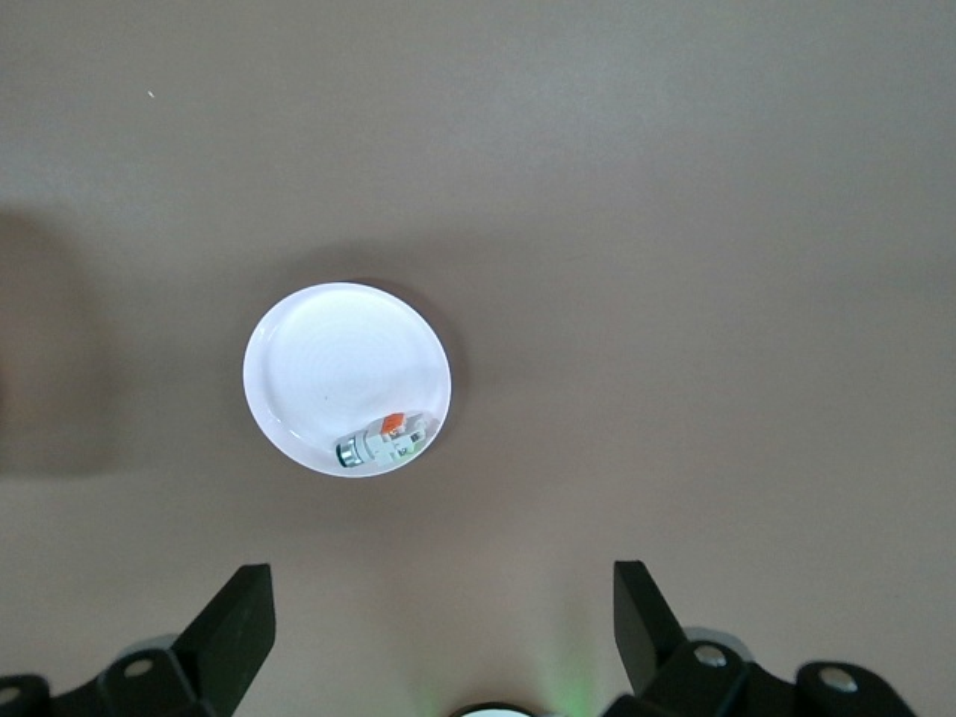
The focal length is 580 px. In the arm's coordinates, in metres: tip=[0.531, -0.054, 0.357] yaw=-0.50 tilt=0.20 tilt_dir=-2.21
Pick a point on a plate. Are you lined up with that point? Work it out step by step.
Plate: pixel (344, 357)
Where the gripper would land: (475, 302)
Gap right in the image ≈ -0.119 m
Gap up in the image ≈ -0.048 m
Image right, in the arm's axes = (cos(yaw), sin(yaw)) = (cos(-0.50), sin(-0.50)) = (0.878, -0.479)
Image up, in the arm's axes = (-sin(yaw), cos(yaw)) = (0.479, 0.878)
Move = gap right × image right + gap up × image up = -0.119 × (0.878, -0.479) + (-0.048) × (0.479, 0.878) = (-0.127, 0.015) m
New position = tip + move = (0.531, -0.054) + (-0.127, 0.015) = (0.404, -0.039) m
Distance to move = √((-0.127)² + 0.015²) = 0.128 m
Lined up (within 0.02 m)? 0.128 ≥ 0.02, so no
